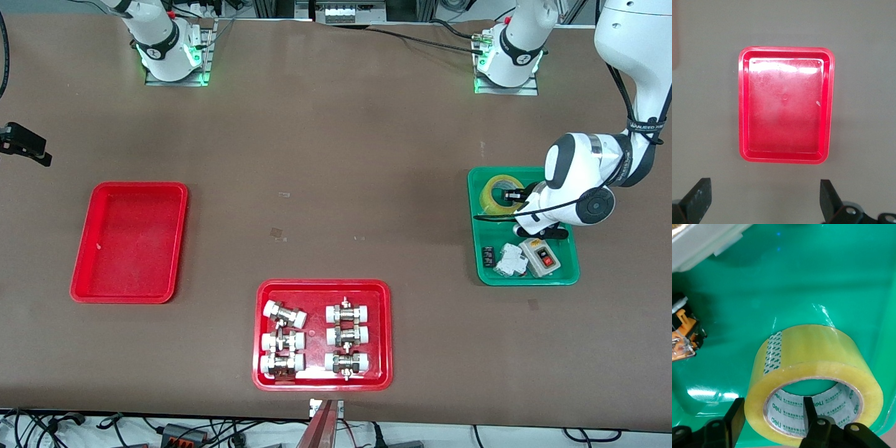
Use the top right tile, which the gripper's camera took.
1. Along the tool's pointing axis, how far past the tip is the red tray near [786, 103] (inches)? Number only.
15.8
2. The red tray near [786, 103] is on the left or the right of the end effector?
right
